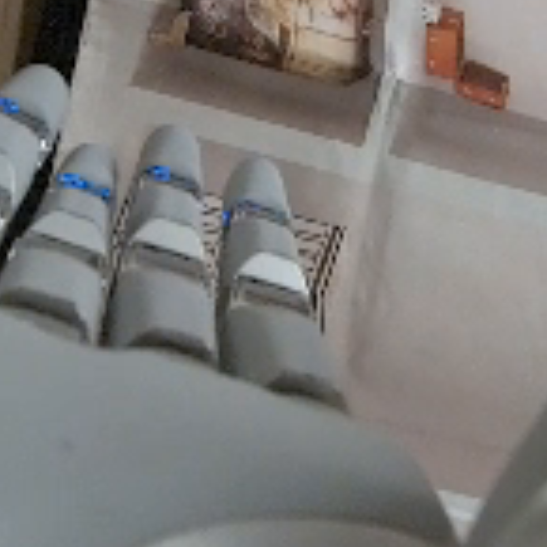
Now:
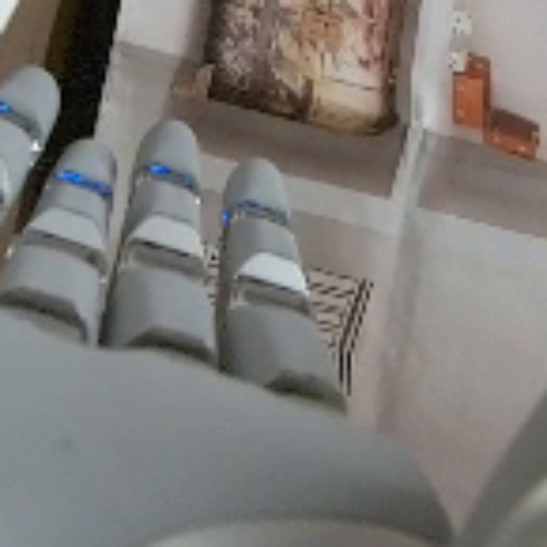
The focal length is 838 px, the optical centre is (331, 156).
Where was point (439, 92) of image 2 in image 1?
[412, 43]
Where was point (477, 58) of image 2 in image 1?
[450, 11]
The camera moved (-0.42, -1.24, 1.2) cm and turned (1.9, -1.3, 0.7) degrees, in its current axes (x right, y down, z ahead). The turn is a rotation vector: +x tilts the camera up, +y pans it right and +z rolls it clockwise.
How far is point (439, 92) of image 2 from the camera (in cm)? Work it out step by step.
Match in image 1: (412, 43)
Lens distortion: small, but non-square pixels can throw off triangulation
Depth by eye ≈ 51.7 cm
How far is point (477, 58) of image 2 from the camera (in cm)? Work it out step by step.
Match in image 1: (450, 11)
Lens distortion: small, but non-square pixels can throw off triangulation
Depth by eye ≈ 53.0 cm
